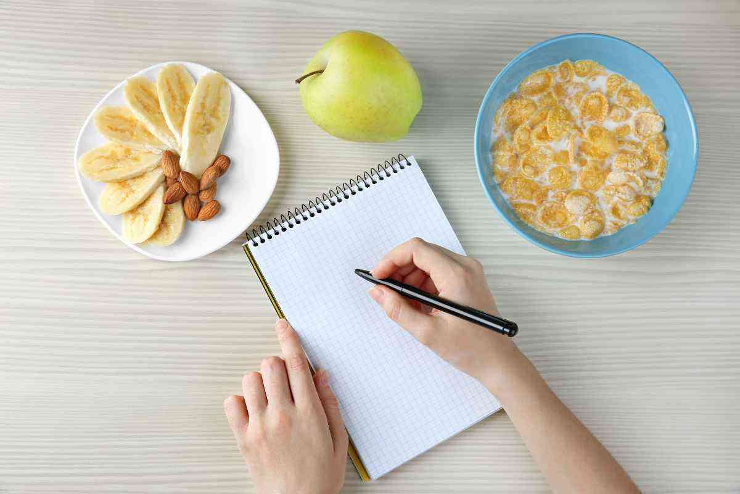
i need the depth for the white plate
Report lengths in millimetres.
642
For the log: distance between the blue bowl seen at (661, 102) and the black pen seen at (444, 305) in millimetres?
239
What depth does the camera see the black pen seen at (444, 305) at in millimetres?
559
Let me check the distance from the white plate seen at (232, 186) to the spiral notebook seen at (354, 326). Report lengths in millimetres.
150
